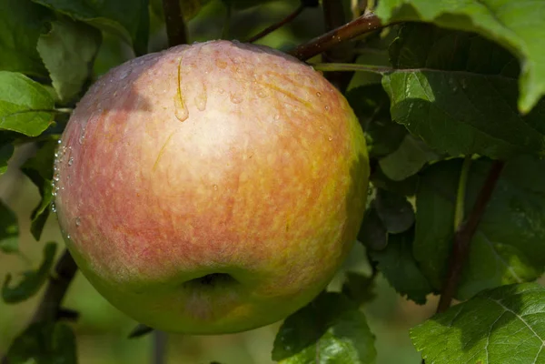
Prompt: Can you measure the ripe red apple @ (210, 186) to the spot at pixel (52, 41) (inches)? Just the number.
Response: 3

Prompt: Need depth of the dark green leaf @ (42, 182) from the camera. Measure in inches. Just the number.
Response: 13

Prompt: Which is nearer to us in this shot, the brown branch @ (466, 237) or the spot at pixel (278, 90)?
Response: spot at pixel (278, 90)

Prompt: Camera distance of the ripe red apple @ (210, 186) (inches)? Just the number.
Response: 11

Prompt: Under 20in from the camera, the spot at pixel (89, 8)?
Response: yes

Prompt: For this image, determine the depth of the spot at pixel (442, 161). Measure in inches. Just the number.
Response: 13

